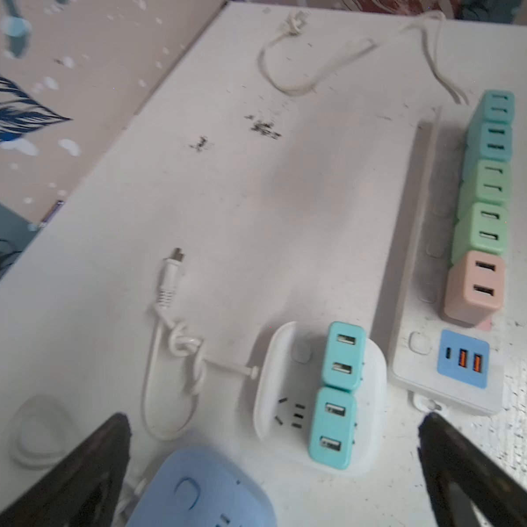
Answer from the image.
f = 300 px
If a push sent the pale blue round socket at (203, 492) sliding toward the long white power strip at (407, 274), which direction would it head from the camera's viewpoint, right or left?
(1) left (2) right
(2) right

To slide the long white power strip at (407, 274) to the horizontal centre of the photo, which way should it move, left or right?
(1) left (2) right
(1) left

